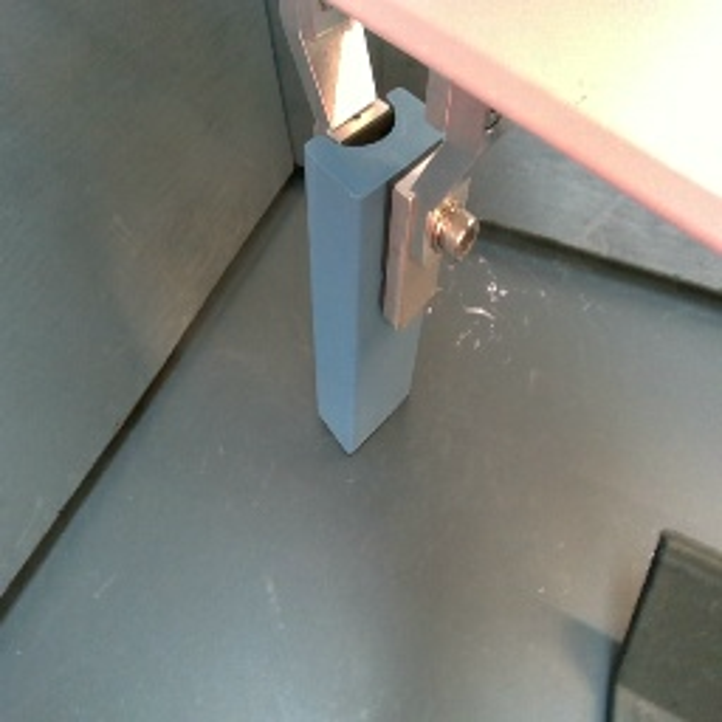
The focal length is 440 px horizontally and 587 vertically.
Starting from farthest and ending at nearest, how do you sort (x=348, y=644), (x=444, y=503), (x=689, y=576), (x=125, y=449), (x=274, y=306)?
(x=274, y=306) → (x=125, y=449) → (x=444, y=503) → (x=348, y=644) → (x=689, y=576)

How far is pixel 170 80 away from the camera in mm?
230

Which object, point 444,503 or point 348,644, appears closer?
point 348,644

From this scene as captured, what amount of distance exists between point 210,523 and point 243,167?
0.152 m

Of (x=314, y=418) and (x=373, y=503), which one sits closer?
(x=373, y=503)

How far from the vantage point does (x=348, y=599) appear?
16.3 cm

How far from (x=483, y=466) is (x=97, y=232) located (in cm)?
18.8

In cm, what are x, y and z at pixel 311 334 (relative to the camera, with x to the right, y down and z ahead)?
(-2.1, -1.1, 22.3)

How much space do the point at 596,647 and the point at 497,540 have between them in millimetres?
41

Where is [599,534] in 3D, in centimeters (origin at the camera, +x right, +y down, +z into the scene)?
(9.5, 4.9, 16.8)

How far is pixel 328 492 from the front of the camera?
0.184 m

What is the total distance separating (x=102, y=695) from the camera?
15.3 cm

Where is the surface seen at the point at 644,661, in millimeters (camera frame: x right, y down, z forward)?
(90, 69, 135)

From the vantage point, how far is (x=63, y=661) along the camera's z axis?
16.0 cm

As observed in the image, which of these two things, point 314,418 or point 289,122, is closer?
point 314,418

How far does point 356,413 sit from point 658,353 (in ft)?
0.475

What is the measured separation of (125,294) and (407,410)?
13.6 centimetres

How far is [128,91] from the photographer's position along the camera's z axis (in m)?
0.215

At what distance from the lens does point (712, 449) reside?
0.181 meters

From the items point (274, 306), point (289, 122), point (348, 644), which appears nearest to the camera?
point (348, 644)

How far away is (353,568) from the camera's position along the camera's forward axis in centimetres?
16.9

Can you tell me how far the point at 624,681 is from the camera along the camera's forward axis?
0.139 meters
